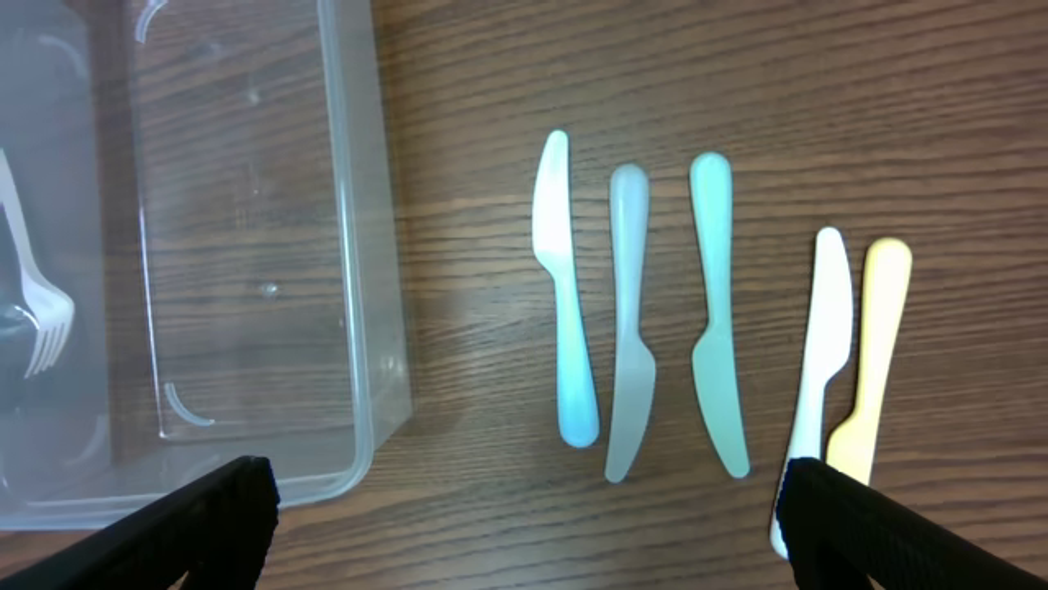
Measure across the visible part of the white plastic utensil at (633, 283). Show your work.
Real size ~ 16.7 cm
Opposite edges: (630, 468), (635, 166)
Apparent size = sqrt((635 - 630)**2 + (468 - 166)**2) = 302 px
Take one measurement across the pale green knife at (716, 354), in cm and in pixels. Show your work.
Real size ~ 16.9 cm
Opposite edges: (704, 155), (724, 464)
Apparent size = sqrt((724 - 704)**2 + (464 - 155)**2) = 310 px
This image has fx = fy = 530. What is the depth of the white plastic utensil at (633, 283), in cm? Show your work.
Depth = focal length * real size / apparent size = 530 * 16.7 / 302 = 29.3 cm
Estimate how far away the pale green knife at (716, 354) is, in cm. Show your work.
Depth = focal length * real size / apparent size = 530 * 16.9 / 310 = 28.9 cm
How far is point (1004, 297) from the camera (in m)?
0.276
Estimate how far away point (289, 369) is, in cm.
31.7
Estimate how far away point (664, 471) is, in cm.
29.1
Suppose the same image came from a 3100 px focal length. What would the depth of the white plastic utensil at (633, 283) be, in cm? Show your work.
Depth = focal length * real size / apparent size = 3100 * 16.7 / 302 = 171.4 cm
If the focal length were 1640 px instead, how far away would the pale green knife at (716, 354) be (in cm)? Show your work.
Depth = focal length * real size / apparent size = 1640 * 16.9 / 310 = 89.4 cm
